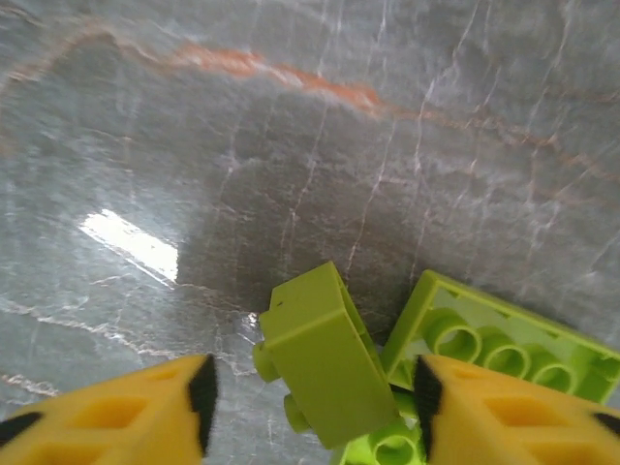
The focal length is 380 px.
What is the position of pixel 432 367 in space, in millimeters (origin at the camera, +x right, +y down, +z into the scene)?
(26, 30, 81)

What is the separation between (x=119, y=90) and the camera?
0.095m

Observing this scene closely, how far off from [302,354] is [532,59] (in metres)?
0.095

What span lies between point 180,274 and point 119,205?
25 mm

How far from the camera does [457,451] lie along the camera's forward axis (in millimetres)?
68

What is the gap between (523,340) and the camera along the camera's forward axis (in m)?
0.108

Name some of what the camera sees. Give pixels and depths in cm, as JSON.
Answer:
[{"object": "larger lime brick", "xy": [494, 339], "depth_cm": 10.6}, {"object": "table", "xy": [195, 145], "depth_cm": 9.9}, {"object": "small lime green brick", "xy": [325, 354], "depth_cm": 8.1}]

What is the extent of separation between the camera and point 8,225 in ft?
0.333

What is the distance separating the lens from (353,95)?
98mm

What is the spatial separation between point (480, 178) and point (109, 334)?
4.56 inches

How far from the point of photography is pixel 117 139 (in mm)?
98

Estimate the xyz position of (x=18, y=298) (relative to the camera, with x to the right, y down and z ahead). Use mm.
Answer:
(-84, 20, 107)

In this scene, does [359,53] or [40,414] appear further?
[359,53]

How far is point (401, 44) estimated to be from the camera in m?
0.096

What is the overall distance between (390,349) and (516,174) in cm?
6.0

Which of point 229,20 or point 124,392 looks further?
point 229,20

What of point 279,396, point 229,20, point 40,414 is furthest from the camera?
point 279,396

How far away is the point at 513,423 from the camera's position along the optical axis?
72 mm
